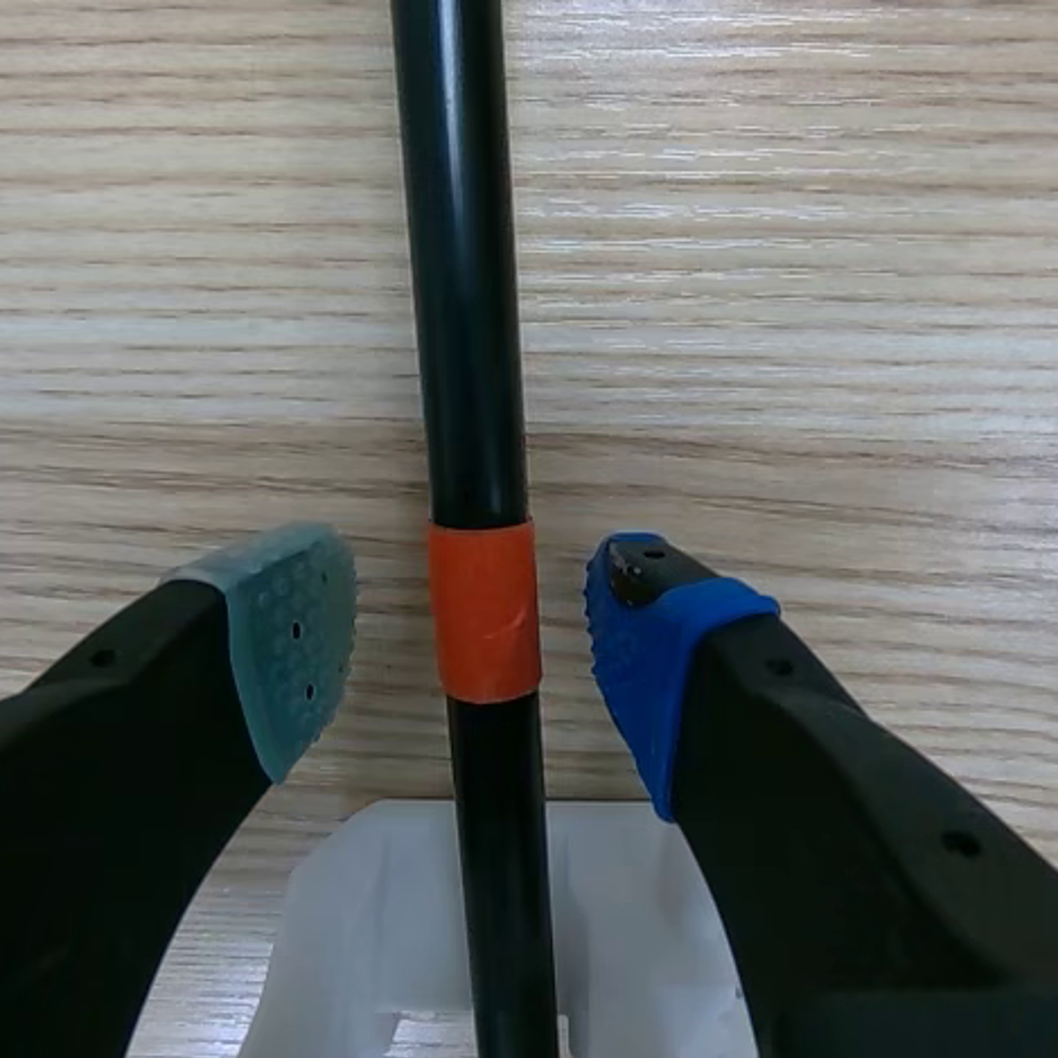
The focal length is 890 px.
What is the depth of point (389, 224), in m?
0.12
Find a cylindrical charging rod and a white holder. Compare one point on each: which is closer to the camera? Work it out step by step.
Cylindrical charging rod: pixel (450, 39), depth ≈ 8.9 cm
White holder: pixel (368, 953), depth ≈ 12.9 cm
Comparison: 8.9 < 12.9
Closer to the camera: cylindrical charging rod
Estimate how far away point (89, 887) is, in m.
0.07
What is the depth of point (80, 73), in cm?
11.0
